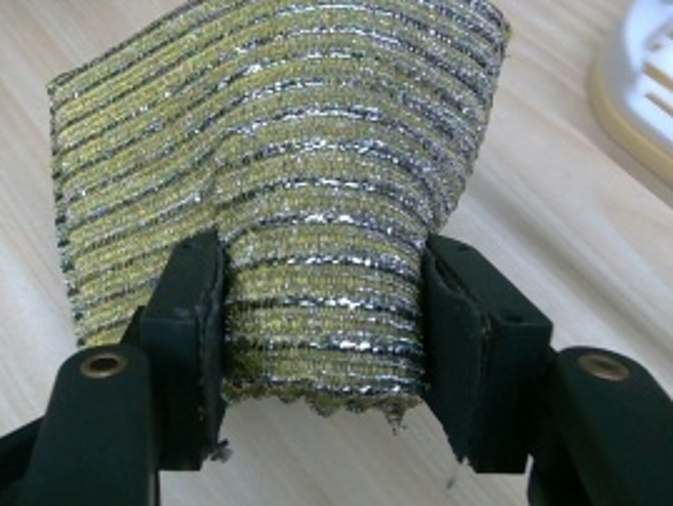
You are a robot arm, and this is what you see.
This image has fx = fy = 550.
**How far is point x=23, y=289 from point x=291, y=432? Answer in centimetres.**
10.9 cm

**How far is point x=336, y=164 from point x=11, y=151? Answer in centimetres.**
17.7 cm

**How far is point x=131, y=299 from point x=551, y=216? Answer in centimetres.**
14.9 cm

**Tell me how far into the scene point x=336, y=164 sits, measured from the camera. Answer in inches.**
3.6 in

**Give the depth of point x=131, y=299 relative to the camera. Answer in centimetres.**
10.7 cm

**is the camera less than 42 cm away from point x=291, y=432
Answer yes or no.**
Yes

